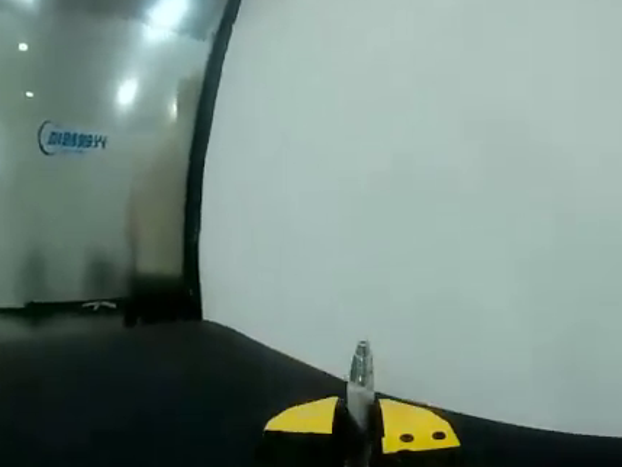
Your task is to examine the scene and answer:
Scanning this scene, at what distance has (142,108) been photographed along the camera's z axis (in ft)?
2.68

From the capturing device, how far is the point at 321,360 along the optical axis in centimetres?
52.7

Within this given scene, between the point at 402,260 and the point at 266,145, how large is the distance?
16.63 inches

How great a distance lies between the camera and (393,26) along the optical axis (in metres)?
0.44

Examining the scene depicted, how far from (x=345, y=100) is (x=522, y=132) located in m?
0.31

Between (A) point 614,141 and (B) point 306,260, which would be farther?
(B) point 306,260

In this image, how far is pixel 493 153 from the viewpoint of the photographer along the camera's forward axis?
0.32m

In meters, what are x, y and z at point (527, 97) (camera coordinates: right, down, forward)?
(0.256, -0.179, 0.284)

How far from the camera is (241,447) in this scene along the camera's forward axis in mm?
282

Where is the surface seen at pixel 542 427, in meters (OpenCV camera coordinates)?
(0.277, 0.239, 0.239)

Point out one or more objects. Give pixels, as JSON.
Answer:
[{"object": "clear pen", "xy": [360, 383]}]

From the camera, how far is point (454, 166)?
1.184ft

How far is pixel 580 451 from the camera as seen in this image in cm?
16.9

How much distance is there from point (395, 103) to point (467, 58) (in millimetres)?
134

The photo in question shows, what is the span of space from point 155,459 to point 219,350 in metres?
0.37

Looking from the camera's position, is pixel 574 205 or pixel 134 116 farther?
pixel 134 116

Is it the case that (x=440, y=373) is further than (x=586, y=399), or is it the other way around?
(x=440, y=373)

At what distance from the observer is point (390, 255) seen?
428mm
